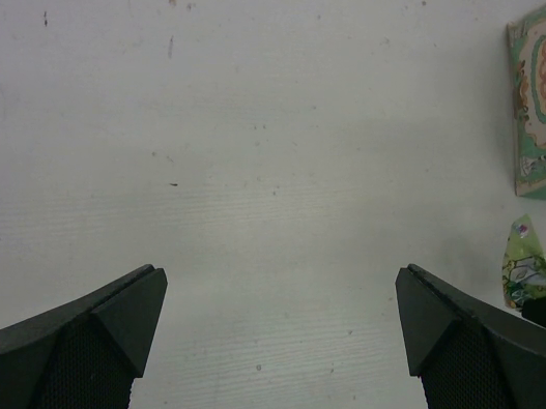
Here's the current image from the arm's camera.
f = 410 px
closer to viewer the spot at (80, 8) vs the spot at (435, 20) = The spot at (80, 8)
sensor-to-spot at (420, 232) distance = 38.7 centimeters
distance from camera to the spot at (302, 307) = 34.2 centimeters
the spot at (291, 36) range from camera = 38.3 centimeters
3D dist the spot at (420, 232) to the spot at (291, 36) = 22.3 centimeters
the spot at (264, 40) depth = 37.4 centimeters
